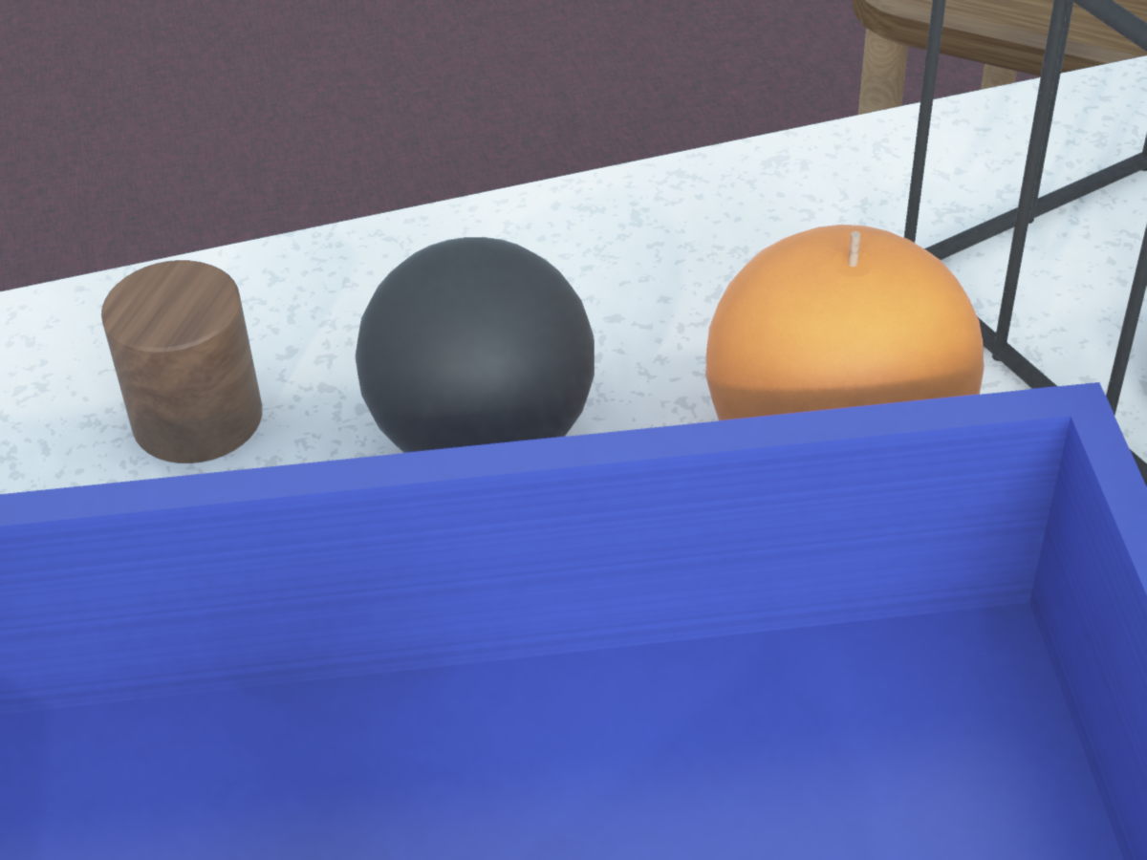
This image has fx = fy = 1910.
<question>What depth would a depth sensor at the camera report for the cylinder seen at (183, 360)? [meters] A rough figure will do.</question>
<answer>0.54 m</answer>
<question>What's the depth to the point at (871, 734)? [meters] A rough figure will do.</question>
<answer>0.49 m</answer>
<question>Compute the depth of the ball seen at (474, 348) in camera coordinates. [meters] A rough figure will do.</question>
<answer>0.52 m</answer>
<question>What is the depth value of the point at (183, 712)? [meters] A rough figure will do.</question>
<answer>0.50 m</answer>
<question>What's the distance to the point at (882, 571) from the camera position? [meters] A rough figure will do.</question>
<answer>0.51 m</answer>
<question>Would you say the point at (127, 391) or the point at (1143, 788) is farther from the camera?</question>
<answer>the point at (127, 391)</answer>
<question>Which of the two, the point at (609, 777) or the point at (552, 41), is further from the camera?</question>
<answer>the point at (552, 41)</answer>
